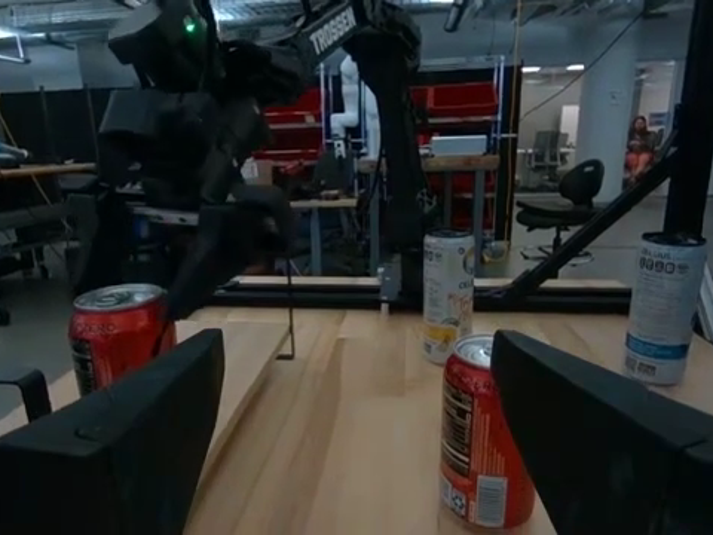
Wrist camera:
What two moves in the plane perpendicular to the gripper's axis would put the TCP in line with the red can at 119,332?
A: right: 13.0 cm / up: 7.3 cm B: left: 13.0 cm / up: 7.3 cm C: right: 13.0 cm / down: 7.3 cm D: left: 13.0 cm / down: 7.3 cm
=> D
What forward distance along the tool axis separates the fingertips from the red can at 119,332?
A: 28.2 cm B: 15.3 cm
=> B
